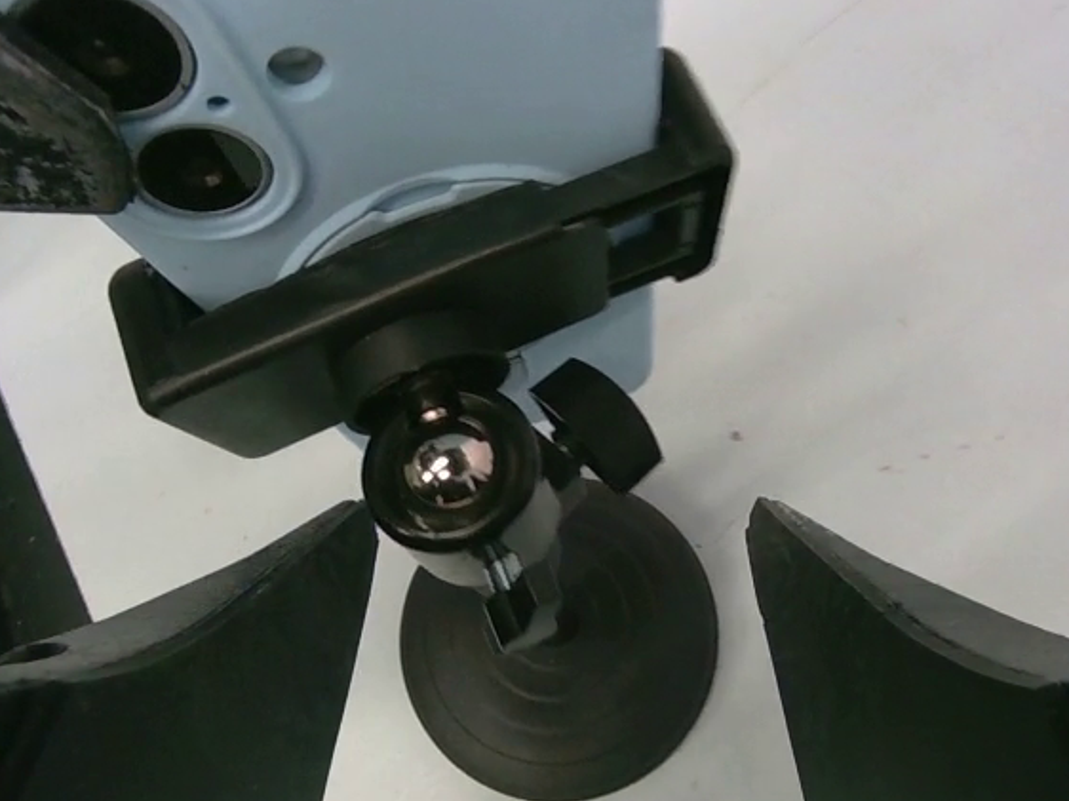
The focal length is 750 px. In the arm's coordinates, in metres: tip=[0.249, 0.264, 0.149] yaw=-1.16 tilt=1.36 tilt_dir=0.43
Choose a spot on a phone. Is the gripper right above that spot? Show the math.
Phone: at (305, 111)
Spot straight below the gripper: (559, 515)
Gap right in the picture ≈ -0.021 m
Gap up in the picture ≈ 0.020 m
Picture right, in the arm's axes = (cos(yaw), sin(yaw)) = (cos(-1.16), sin(-1.16)) = (0.399, -0.917)
Picture up, in the arm's axes = (-sin(yaw), cos(yaw)) = (0.917, 0.399)
Move = gap right * picture right + gap up * picture up = -0.021 * (0.399, -0.917) + 0.020 * (0.917, 0.399) = (0.010, 0.027) m
New position = tip + move = (0.249, 0.264) + (0.010, 0.027) = (0.259, 0.291) m
Length of the move = sqrt(0.010^2 + 0.027^2) = 0.029 m
Lined up (within 0.02 m)? 0.029 >= 0.02, so no
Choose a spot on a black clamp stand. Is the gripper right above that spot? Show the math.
Black clamp stand: at (560, 653)
Spot straight below the gripper: (559, 515)
Gap right in the picture ≈ -0.015 m
Gap up in the picture ≈ -0.003 m
Picture right, in the arm's axes = (cos(yaw), sin(yaw)) = (cos(-1.16), sin(-1.16)) = (0.399, -0.917)
Picture up, in the arm's axes = (-sin(yaw), cos(yaw)) = (0.917, 0.399)
Move = gap right * picture right + gap up * picture up = -0.015 * (0.399, -0.917) + (-0.003) * (0.917, 0.399) = (-0.009, 0.013) m
New position = tip + move = (0.249, 0.264) + (-0.009, 0.013) = (0.240, 0.277) m
Length of the move = sqrt((-0.009)^2 + 0.013^2) = 0.016 m
Lined up (within 0.02 m)? 0.016 < 0.02, so yes
